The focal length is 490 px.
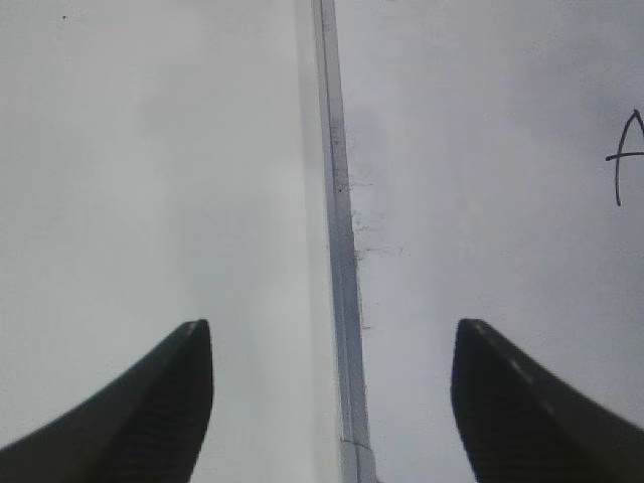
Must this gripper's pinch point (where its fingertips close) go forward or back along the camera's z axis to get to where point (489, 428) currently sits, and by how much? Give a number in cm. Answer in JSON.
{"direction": "back", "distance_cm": 2.4}

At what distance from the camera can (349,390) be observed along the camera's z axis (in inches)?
12.40

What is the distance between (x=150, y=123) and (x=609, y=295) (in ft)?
1.14

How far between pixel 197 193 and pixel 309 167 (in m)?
0.08

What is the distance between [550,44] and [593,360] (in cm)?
23.2

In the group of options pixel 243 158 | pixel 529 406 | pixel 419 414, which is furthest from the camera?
pixel 243 158

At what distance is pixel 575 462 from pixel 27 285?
0.37 m

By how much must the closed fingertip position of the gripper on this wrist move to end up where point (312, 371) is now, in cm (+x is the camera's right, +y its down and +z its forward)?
(-0.8, 6.3, 20.0)

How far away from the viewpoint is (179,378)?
0.319 feet

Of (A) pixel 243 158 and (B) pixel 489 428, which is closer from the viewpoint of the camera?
(B) pixel 489 428

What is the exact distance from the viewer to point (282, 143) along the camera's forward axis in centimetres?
37.2

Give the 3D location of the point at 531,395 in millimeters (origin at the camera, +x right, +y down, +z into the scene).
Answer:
(35, 28, 83)

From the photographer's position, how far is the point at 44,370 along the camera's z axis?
1.088ft

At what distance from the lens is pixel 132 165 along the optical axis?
1.226ft

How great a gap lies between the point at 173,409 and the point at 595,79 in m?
0.39

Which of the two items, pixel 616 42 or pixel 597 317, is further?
pixel 616 42

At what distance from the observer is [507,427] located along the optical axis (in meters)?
0.09

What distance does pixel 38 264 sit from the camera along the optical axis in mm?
355

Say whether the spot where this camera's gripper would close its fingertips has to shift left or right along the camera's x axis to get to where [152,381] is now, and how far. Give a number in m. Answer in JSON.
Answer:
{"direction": "left", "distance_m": 0.032}

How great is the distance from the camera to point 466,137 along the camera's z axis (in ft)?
1.19

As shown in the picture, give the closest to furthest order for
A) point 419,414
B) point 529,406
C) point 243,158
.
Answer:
1. point 529,406
2. point 419,414
3. point 243,158

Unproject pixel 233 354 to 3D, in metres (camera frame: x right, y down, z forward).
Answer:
(-0.058, 0.085, 0.327)

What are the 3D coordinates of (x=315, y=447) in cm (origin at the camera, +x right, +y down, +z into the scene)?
(-0.4, 13.7, 30.8)

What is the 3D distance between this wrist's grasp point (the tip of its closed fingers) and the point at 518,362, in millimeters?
44

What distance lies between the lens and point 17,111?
39.4 centimetres

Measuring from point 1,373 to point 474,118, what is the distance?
0.37 metres
